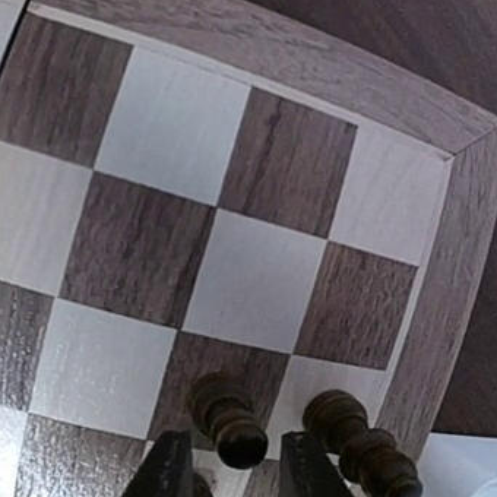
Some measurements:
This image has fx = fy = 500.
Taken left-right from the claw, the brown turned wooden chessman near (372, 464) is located 29mm right.
